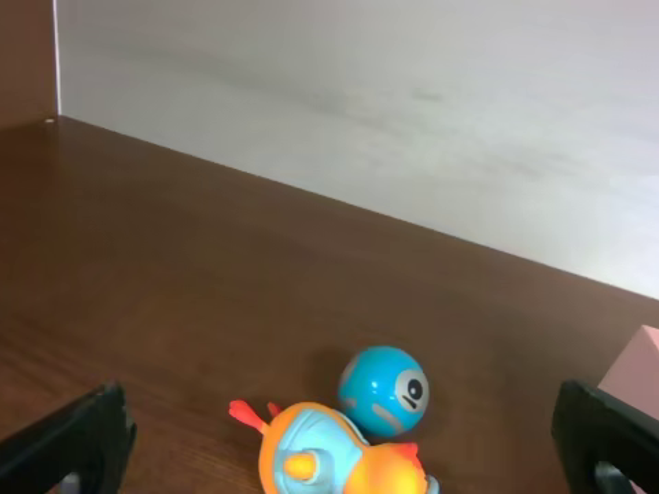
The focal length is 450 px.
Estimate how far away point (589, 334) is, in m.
0.484
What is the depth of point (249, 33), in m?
0.568
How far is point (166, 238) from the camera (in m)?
0.453
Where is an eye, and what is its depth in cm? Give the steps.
Position in the image: (411, 384)
Edges: (412, 369), (412, 412)
Apparent span = 412 − 369 = 43 px
Actual span ≈ 2.6 cm
Depth = focal length × actual span ÷ apparent span = 450 × 2.6 ÷ 43 = 27.2 cm
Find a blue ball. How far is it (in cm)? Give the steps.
Position in the image: (383, 383)
Edges: (353, 360), (416, 423)
Apparent span = √((416 − 353)² + (423 − 360)²) = 89 px
Actual span ≈ 5.5 cm
Depth = focal length × actual span ÷ apparent span = 450 × 5.5 ÷ 89 = 27.8 cm
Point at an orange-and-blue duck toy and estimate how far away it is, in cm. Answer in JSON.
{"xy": [320, 460], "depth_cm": 22.2}
